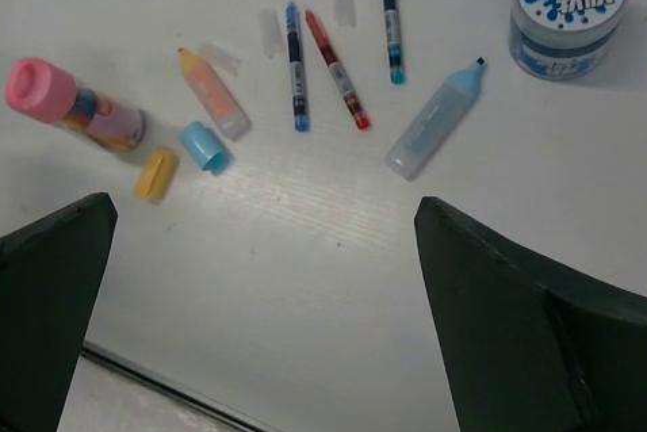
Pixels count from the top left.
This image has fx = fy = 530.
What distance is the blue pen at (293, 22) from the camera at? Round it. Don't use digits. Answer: Forty-five centimetres
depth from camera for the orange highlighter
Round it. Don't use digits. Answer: Forty-six centimetres
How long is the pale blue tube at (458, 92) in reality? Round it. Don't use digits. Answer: Ten centimetres
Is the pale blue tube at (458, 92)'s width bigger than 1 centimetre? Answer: Yes
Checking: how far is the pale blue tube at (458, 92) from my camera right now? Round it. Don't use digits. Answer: Thirty-eight centimetres
